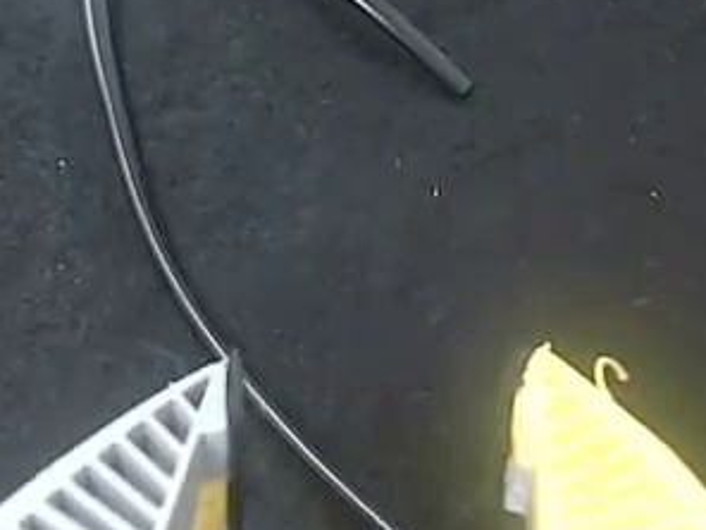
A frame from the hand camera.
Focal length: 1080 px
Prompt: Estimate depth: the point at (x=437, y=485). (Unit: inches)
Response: 7.3 in

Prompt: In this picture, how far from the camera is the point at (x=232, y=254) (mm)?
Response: 193 mm

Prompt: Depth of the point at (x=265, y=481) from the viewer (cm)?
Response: 18.0 cm

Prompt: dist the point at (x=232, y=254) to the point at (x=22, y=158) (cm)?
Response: 4.1 cm

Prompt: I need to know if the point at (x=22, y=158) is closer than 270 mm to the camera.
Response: Yes

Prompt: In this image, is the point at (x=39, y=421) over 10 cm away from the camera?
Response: Yes

